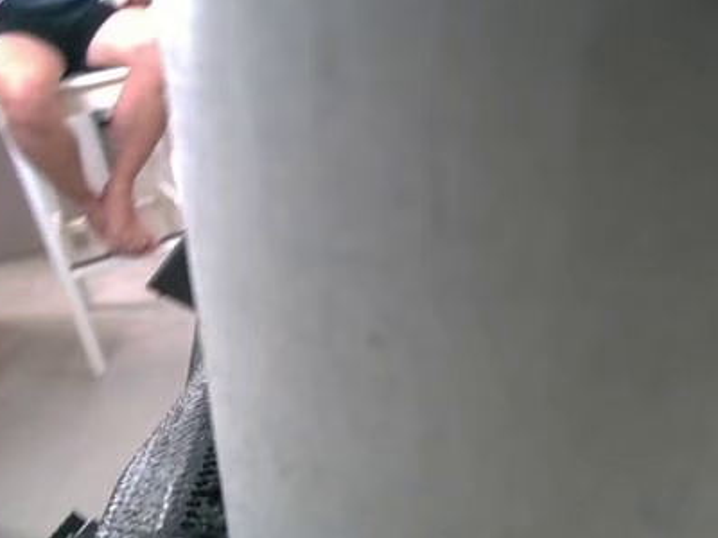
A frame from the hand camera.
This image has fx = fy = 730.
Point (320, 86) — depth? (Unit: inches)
1.8 inches.
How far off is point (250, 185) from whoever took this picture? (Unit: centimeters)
Point (250, 185) sits about 5.2 centimeters away.
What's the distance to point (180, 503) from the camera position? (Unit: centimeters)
Close to 6.4 centimeters.
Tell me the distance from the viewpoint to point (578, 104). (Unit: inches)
Roughly 1.7 inches from the viewpoint.
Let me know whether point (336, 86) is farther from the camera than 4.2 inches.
no
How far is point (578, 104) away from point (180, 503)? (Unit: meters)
Best guess: 0.047 meters.
